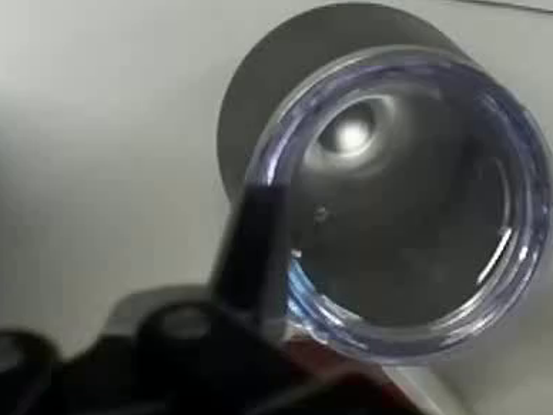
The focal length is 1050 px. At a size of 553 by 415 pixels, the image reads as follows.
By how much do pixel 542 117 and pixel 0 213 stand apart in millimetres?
197

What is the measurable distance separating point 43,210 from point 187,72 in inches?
2.76

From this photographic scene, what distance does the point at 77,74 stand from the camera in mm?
365

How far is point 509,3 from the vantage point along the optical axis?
36.7 cm

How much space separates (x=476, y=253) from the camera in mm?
265

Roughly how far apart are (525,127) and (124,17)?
6.57 inches

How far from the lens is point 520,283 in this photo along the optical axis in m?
0.258

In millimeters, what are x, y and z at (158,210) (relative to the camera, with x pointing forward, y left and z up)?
(381, 41, 0)

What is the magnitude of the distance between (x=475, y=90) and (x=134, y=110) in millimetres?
160

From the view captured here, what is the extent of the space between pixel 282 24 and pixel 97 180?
0.085m

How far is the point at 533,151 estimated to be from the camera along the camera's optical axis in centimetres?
24.9

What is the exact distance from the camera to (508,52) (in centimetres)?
37.4

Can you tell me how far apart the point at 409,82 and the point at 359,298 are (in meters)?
0.056

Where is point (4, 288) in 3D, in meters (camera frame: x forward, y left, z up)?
(0.384, 0.095, -0.028)

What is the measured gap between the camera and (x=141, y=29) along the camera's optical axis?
0.362 m

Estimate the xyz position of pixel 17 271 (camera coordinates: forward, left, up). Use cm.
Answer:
(38.3, 9.0, -2.2)

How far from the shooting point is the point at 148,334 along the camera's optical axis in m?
0.116

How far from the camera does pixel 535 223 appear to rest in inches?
9.95
